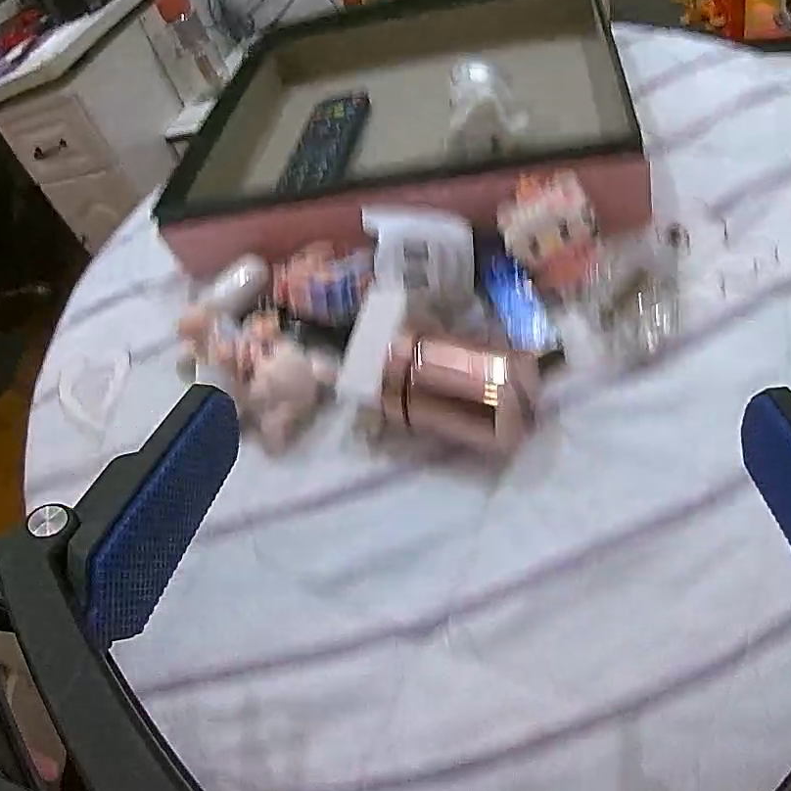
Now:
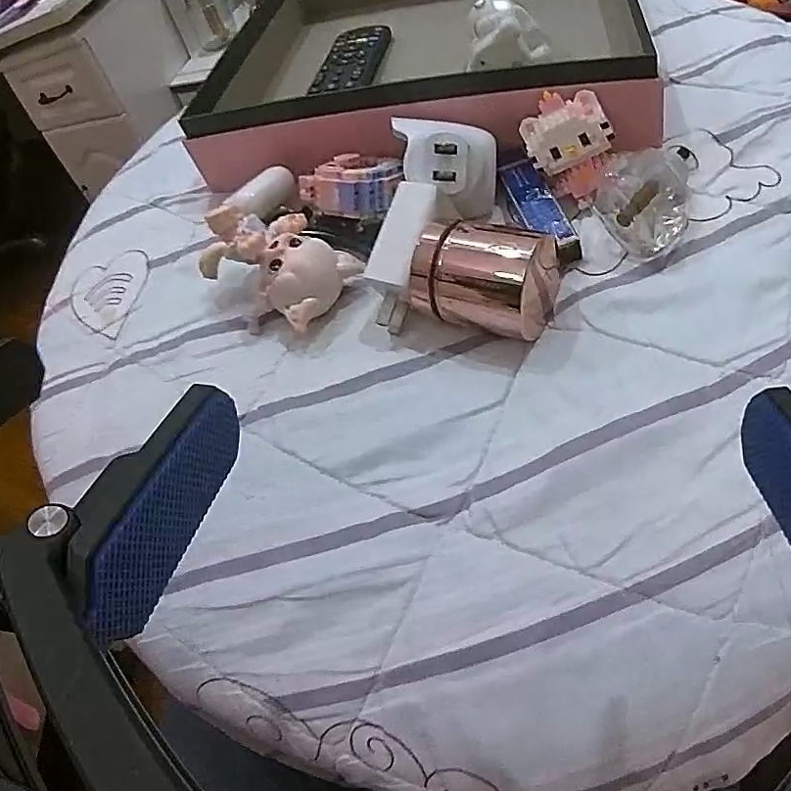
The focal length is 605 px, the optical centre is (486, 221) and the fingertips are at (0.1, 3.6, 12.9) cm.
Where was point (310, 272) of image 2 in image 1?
[283, 385]
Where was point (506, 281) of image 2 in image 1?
[478, 402]
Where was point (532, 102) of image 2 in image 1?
[509, 186]
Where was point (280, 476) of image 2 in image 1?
[262, 590]
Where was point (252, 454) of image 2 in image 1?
[234, 565]
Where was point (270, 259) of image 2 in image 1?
[243, 370]
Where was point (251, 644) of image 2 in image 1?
[238, 749]
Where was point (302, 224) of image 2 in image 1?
[275, 326]
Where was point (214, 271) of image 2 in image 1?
[192, 373]
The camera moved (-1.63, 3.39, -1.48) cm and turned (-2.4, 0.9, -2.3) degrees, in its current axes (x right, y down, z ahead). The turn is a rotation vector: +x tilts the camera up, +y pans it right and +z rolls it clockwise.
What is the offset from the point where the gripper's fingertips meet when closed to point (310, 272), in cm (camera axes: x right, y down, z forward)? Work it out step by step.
Same point in image 1: (283, 385)
Lens distortion: too large to triangulate
Depth ≈ 26.9 cm
Right of the camera ≈ -8.1 cm
Down from the camera ≈ 2.3 cm
Offset = (right, down, depth) - fingertips = (-8.1, 2.3, 26.9) - (0.1, 3.6, 12.9) = (-8.2, -1.3, 14.0) cm
If I closed now, would that point be between the fingertips? no
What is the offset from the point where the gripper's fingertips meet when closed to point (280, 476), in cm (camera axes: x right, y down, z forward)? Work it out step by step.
Same point in image 1: (262, 590)
Lens distortion: too large to triangulate
Depth ≈ 22.3 cm
Right of the camera ≈ -8.5 cm
Down from the camera ≈ 10.5 cm
Offset = (right, down, depth) - fingertips = (-8.5, 10.5, 22.3) - (0.1, 3.6, 12.9) = (-8.6, 6.9, 9.4) cm
If I closed now, would that point be between the fingertips? no
